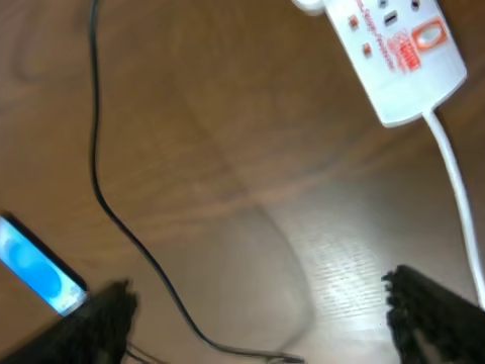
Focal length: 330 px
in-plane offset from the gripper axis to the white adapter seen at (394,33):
Right by 10.2 cm; up by 7.0 cm.
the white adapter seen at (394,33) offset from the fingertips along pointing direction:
18.1 cm.
